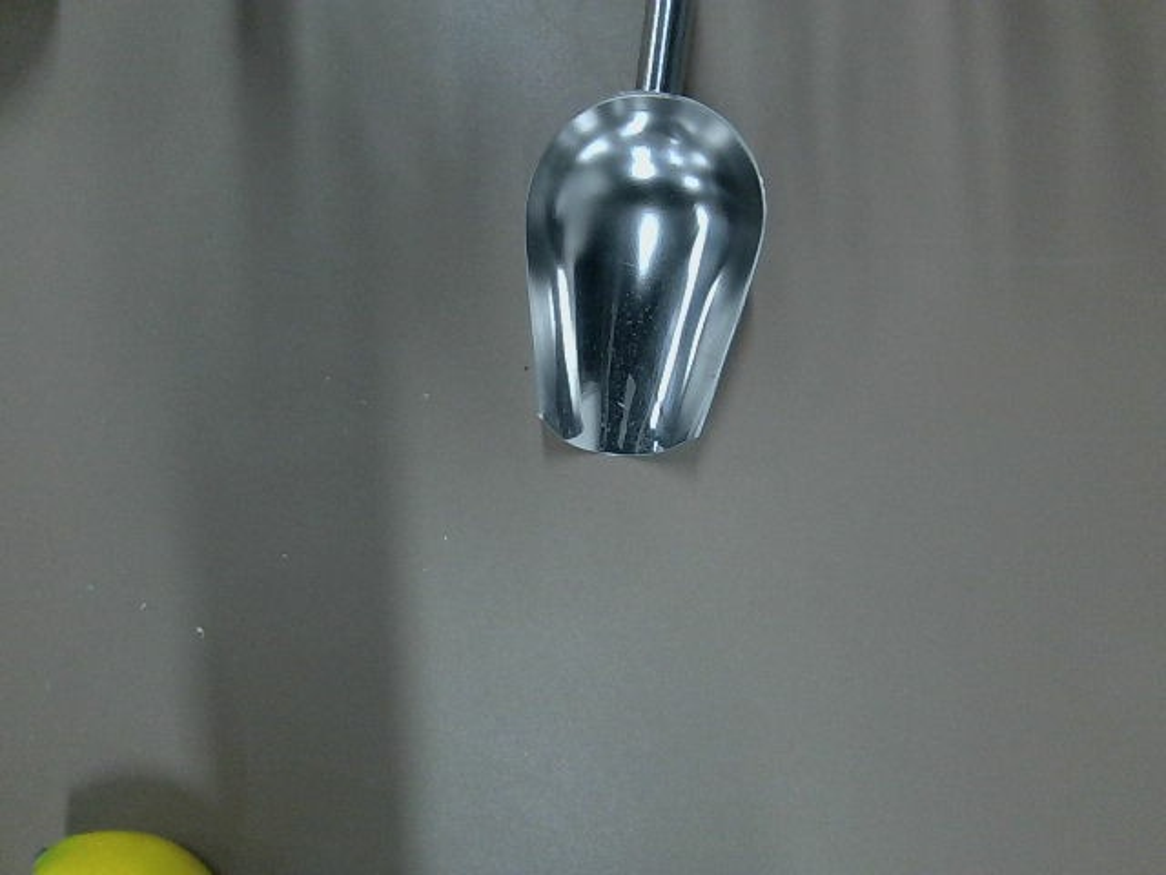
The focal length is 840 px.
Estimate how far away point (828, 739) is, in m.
0.376
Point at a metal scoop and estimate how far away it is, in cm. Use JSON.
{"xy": [645, 205], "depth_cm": 34.2}
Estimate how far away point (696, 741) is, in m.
0.374
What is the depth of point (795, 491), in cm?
37.5
